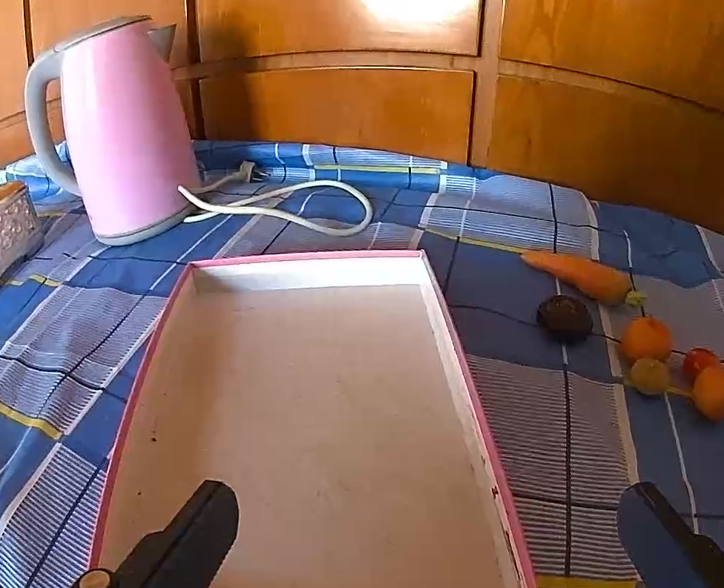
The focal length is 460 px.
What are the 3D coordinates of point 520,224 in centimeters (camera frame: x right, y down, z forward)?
(15.6, -7.3, 43.5)

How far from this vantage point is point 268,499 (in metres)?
0.207

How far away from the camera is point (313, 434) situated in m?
0.241

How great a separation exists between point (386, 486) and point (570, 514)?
0.313 ft

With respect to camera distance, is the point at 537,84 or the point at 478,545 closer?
the point at 478,545

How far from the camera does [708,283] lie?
349mm

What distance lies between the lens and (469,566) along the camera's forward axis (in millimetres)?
174

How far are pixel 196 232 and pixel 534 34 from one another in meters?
0.424

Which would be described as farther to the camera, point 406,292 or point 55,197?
point 55,197

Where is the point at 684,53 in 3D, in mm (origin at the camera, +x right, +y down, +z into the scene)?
(351, -296, 373)

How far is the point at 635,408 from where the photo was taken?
0.251 meters

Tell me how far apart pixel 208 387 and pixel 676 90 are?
562 millimetres

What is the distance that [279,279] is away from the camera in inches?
13.80

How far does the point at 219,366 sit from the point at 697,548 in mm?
277

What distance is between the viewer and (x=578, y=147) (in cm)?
48.3

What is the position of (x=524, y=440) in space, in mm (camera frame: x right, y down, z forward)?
(91, 82, 235)

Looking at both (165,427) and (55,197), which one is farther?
(55,197)

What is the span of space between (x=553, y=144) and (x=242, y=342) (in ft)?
1.370

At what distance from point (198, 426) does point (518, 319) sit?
0.771 ft

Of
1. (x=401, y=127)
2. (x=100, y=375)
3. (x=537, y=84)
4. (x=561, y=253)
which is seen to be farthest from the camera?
(x=401, y=127)

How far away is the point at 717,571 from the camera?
0.167ft

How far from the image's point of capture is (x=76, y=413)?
0.257 metres

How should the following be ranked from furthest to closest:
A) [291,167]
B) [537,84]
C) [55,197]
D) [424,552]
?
[55,197], [291,167], [537,84], [424,552]
